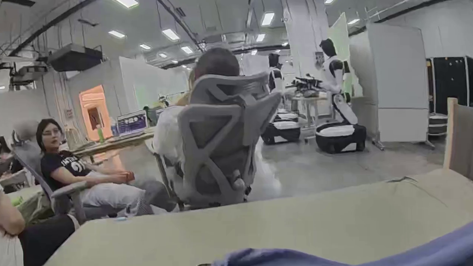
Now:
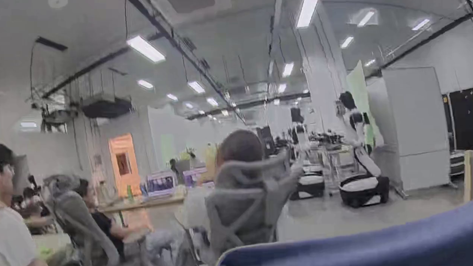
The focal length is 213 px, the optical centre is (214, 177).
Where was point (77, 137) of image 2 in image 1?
[46, 93]
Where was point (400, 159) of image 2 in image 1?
[379, 110]
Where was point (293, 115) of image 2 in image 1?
[271, 61]
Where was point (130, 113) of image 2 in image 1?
[101, 64]
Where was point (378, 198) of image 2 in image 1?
[354, 146]
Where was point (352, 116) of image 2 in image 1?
[332, 63]
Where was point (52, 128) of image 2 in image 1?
[21, 87]
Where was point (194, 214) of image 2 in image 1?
[166, 139]
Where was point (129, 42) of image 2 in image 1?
out of view
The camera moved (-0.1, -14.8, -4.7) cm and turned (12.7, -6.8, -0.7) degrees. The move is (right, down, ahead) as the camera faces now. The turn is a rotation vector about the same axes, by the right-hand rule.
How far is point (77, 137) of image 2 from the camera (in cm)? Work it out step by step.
In image 1: (46, 93)
Lens distortion: too large to triangulate
Depth by eye ≈ 663.6 cm
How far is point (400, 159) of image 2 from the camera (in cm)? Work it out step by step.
In image 1: (379, 110)
Lens distortion: too large to triangulate
Depth by eye ≈ 221.0 cm
